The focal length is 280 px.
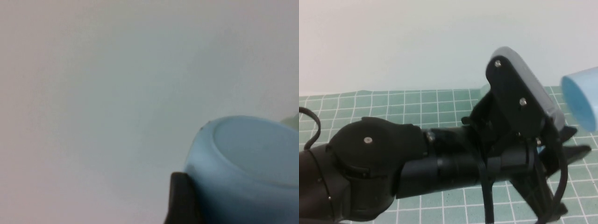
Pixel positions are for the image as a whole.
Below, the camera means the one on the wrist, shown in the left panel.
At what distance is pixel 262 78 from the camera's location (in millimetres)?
326

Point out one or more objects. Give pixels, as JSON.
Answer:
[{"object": "cup wall", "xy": [243, 177]}]
